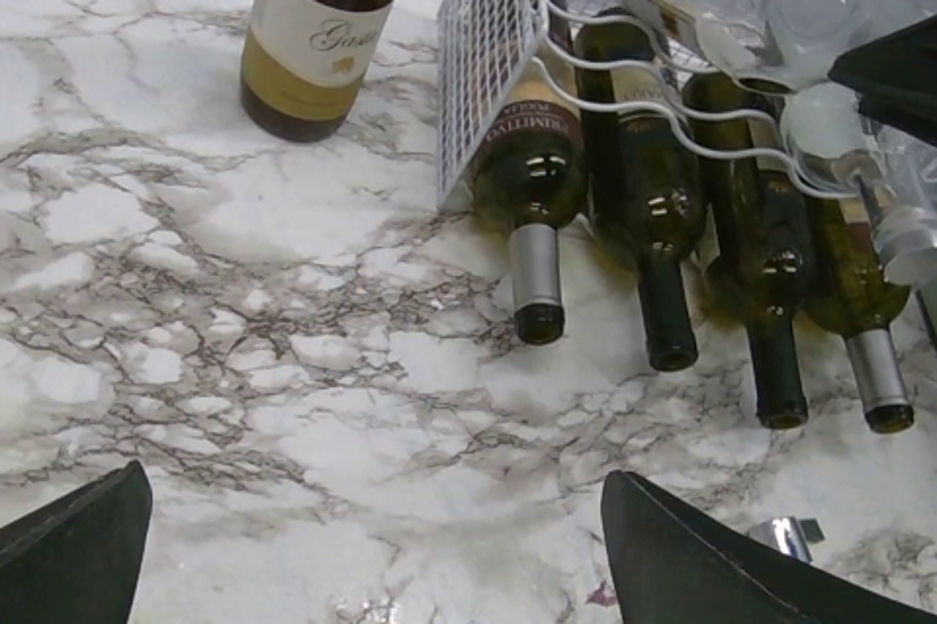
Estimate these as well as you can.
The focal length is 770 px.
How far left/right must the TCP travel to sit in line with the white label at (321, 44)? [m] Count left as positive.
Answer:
0.04
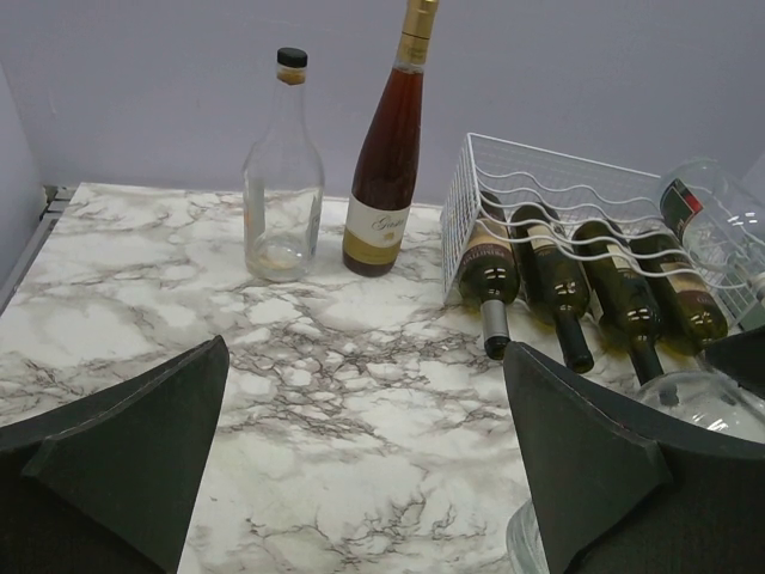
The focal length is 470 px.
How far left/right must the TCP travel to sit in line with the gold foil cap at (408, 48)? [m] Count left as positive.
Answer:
-0.03
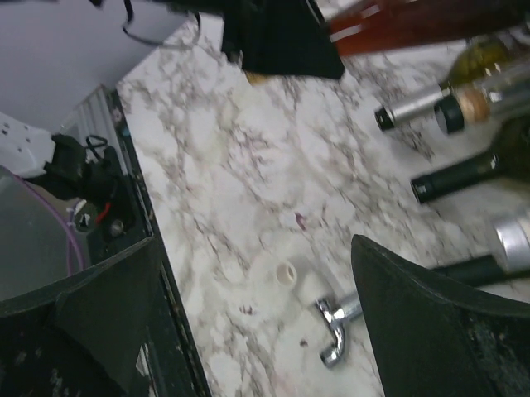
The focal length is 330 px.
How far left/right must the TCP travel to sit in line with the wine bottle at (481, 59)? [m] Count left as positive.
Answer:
-0.21
